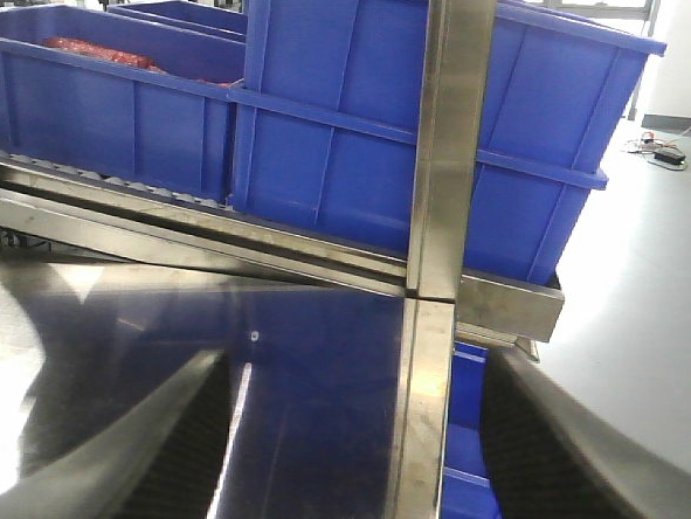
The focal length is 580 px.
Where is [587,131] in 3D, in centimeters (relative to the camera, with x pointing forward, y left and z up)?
(67.1, -28.3, 15.0)

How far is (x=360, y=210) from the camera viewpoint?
0.769 m

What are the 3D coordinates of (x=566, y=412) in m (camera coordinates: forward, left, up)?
(0.091, -0.034, -0.024)

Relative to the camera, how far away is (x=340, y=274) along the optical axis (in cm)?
73.5

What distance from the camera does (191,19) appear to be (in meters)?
1.357

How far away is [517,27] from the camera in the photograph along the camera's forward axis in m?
0.623

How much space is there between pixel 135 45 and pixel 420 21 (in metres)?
0.689

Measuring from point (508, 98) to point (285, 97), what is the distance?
26.9 cm

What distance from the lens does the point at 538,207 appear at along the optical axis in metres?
0.720

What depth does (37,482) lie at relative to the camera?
0.072 metres

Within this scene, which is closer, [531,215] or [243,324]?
[243,324]

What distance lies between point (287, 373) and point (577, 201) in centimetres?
41.2

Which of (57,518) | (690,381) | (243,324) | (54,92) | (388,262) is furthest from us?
(690,381)

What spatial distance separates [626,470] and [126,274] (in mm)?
721

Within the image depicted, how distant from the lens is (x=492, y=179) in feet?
2.344

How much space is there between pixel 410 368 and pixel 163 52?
33.28 inches

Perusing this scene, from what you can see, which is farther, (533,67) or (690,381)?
(690,381)

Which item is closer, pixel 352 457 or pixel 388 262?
pixel 352 457

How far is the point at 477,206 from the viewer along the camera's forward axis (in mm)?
734

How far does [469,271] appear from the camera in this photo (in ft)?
2.449

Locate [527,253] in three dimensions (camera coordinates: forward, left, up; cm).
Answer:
(75.0, -23.8, 0.8)

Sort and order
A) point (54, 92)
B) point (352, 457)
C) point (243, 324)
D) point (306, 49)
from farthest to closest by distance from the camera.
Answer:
point (54, 92) > point (306, 49) > point (243, 324) > point (352, 457)

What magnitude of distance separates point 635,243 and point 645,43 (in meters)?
2.446
